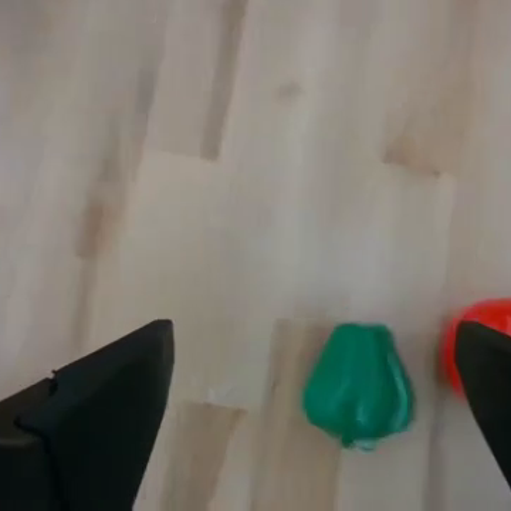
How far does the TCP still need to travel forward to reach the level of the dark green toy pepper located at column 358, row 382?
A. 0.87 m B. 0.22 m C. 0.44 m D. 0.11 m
D. 0.11 m
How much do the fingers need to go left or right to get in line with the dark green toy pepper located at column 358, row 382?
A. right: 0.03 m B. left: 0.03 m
A. right: 0.03 m
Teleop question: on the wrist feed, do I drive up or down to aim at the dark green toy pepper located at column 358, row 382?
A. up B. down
B. down
